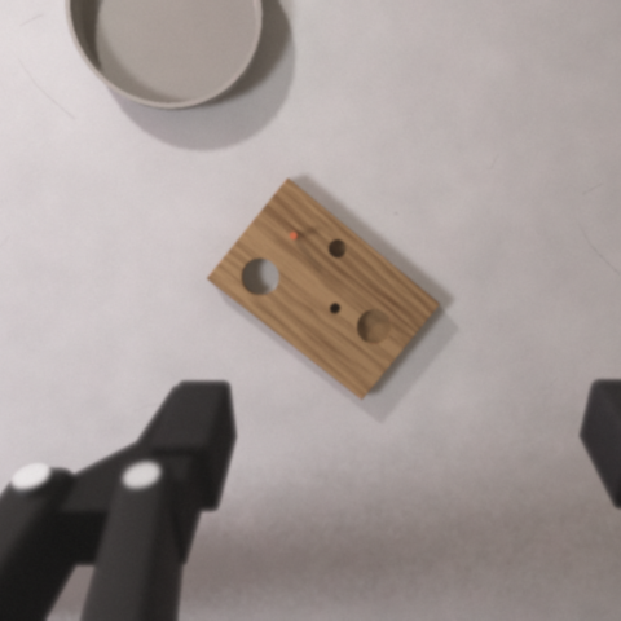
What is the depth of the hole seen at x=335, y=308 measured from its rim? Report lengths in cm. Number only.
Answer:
1
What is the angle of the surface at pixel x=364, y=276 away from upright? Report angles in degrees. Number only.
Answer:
90
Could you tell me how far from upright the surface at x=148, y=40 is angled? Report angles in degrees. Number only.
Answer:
90
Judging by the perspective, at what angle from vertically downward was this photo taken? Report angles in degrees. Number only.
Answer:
6
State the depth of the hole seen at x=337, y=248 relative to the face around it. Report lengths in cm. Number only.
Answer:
1
